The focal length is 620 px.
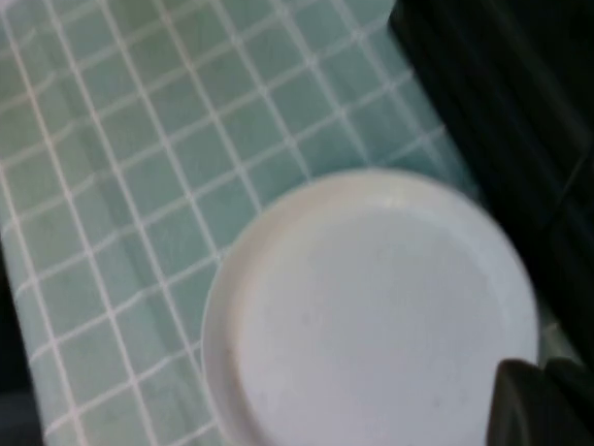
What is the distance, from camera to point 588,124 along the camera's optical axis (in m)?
0.277

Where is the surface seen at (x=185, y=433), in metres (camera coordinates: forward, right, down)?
(0.369, -0.066, 0.125)

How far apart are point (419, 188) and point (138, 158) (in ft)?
0.642

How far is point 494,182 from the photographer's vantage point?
1.241 ft

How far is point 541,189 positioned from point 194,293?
215 millimetres

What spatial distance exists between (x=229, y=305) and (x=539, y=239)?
0.185m

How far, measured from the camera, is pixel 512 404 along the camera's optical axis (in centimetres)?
9.9

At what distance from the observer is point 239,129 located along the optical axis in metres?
0.436

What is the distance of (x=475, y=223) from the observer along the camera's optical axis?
0.374 meters

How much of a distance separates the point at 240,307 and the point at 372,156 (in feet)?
0.435

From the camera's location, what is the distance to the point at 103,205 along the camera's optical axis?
0.429 m

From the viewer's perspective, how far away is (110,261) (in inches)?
16.28

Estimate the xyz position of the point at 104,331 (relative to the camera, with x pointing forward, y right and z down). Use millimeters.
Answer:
(397, -123, 70)

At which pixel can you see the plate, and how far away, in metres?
[364, 317], 0.377 metres

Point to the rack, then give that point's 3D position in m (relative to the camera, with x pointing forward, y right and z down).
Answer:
(518, 100), at (0.321, 0.112, -0.062)

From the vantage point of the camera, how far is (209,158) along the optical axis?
0.431 meters
